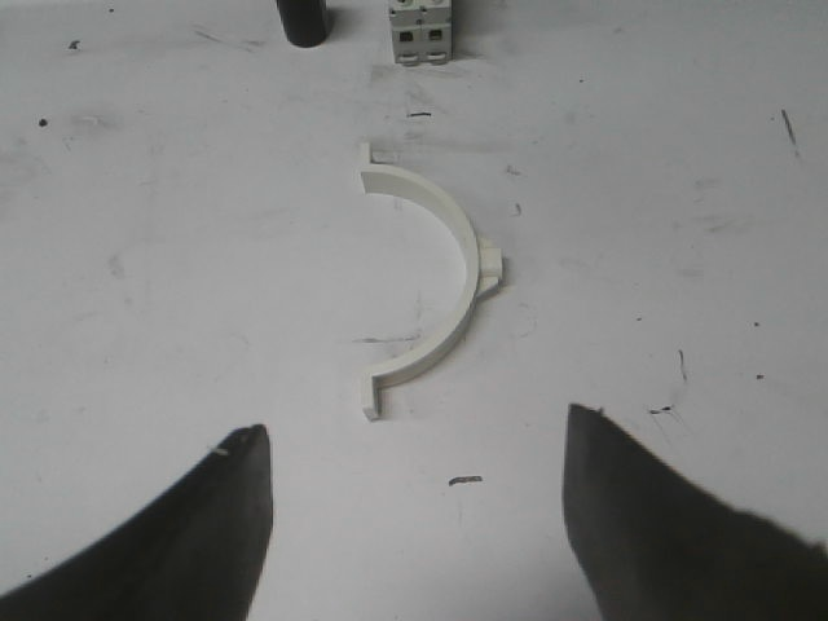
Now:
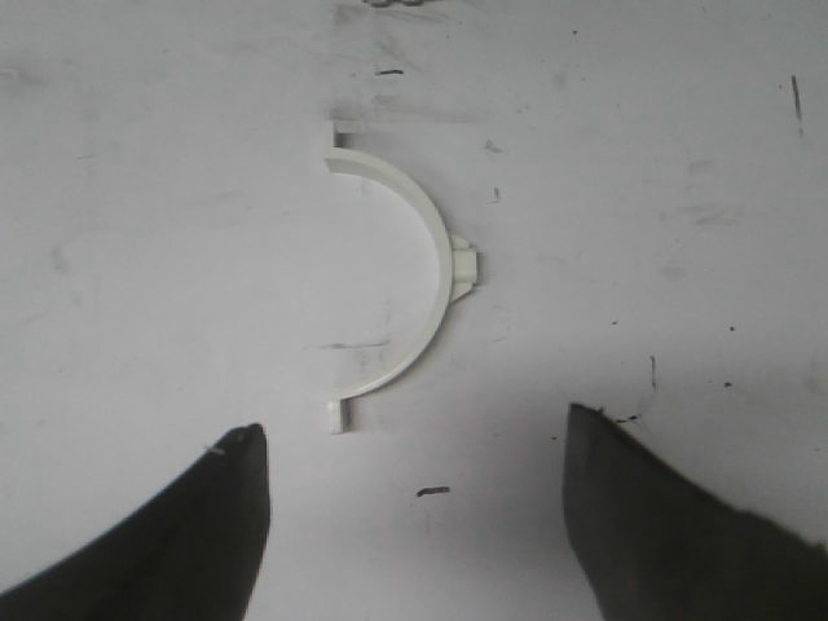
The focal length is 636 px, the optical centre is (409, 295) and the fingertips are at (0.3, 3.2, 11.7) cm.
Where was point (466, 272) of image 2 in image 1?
[493, 265]
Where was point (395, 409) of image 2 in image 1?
[425, 399]
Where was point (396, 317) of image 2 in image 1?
[425, 314]
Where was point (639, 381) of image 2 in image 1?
[669, 373]
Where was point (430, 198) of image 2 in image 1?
[458, 205]
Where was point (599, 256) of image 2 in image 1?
[619, 260]
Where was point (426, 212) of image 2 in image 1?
[454, 223]
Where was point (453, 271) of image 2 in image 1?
[480, 266]
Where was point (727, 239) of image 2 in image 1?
[740, 245]
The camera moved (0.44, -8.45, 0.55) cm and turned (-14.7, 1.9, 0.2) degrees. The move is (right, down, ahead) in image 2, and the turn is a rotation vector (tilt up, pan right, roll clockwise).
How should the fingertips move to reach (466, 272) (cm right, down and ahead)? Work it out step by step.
In image 1: (493, 265)
Lens distortion: small
With the camera's turn undone = (493, 265) rotated by (14.7, -1.9, -0.2) degrees = (475, 96)
Disparity in y = 96 - 272 = -176 px
Pixels from centre = 96 - 295 = -199 px
Depth = (focal length * move down - pixels from centre * move ahead) / disparity = (636 * (-8.45) - (-199) * 0.55) / (-176) = (-5374.2 - (-109.45)) / (-176) = -5264.75 / (-176) = 29.9 cm
Right of the camera = (x - centre x) * depth / focal length = (466 - 409) * 29.9 / 636 = 2.7 cm
Down from the camera = (y - centre y) * depth / focal length = (272 - 295) * 29.9 / 636 = -1.1 cm
Offset = (right, down, depth) - fingertips = (2.7, -1.1, 29.9) - (0.3, 3.2, 11.7) = (2.4, -4.3, 18.2) cm
Between the fingers? no
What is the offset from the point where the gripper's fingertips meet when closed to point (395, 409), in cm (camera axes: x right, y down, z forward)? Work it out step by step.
In image 1: (425, 399)
Lens distortion: small
With the camera's turn undone = (425, 399) rotated by (14.7, -1.9, -0.2) degrees = (404, 235)
Disparity in y = 235 - 409 = -174 px
Pixels from centre = 235 - 295 = -60 px
Depth = (focal length * move down - pixels from centre * move ahead) / disparity = (636 * (-8.45) - (-60) * 0.55) / (-174) = (-5374.2 - (-33)) / (-174) = -5341.2 / (-174) = 30.7 cm
Right of the camera = (x - centre x) * depth / focal length = (395 - 409) * 30.7 / 636 = -0.7 cm
Down from the camera = (y - centre y) * depth / focal length = (409 - 295) * 30.7 / 636 = 5.5 cm
Offset = (right, down, depth) - fingertips = (-0.7, 5.5, 30.7) - (0.3, 3.2, 11.7) = (-1.0, 2.3, 19.0) cm
Between the fingers? no
